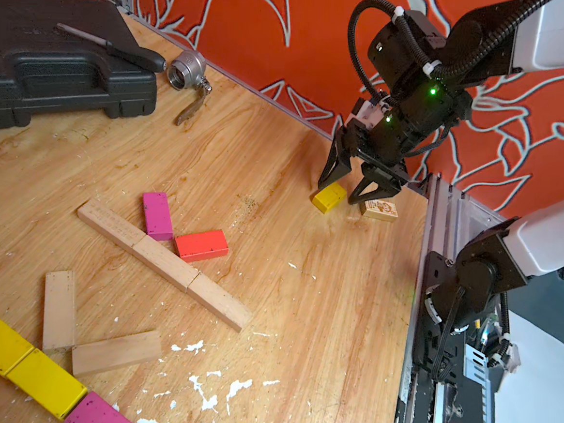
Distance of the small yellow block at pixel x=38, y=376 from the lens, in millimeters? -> 278 mm
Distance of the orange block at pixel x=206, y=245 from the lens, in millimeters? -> 400 mm
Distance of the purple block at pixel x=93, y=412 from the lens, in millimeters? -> 276 mm
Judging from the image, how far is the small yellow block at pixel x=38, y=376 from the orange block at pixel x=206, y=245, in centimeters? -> 20.2 cm
